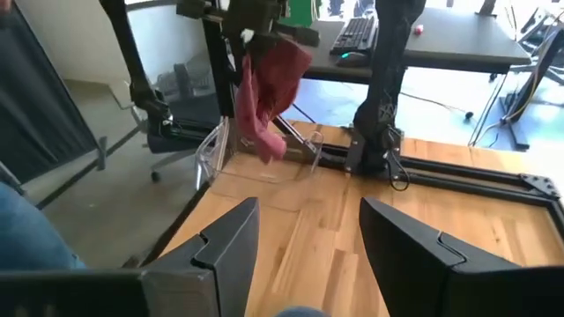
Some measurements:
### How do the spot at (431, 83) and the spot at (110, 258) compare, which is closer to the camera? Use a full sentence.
Depth-wise, of the spot at (431, 83) and the spot at (110, 258), the nearer is the spot at (110, 258).

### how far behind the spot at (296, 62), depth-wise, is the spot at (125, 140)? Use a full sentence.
From the viewpoint, the spot at (125, 140) is farther than the spot at (296, 62) by approximately 6.4 feet.

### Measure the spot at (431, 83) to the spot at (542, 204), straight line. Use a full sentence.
The vector from the spot at (431, 83) to the spot at (542, 204) has a length of 8.4 feet.

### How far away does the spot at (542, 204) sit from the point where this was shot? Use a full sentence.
The camera's distance to the spot at (542, 204) comes out to 2.0 feet.

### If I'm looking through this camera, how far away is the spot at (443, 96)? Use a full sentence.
From the viewpoint of this photo, the spot at (443, 96) is 8.6 feet away.

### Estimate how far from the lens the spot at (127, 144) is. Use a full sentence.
Along the camera's viewing axis, the spot at (127, 144) is 7.6 feet out.

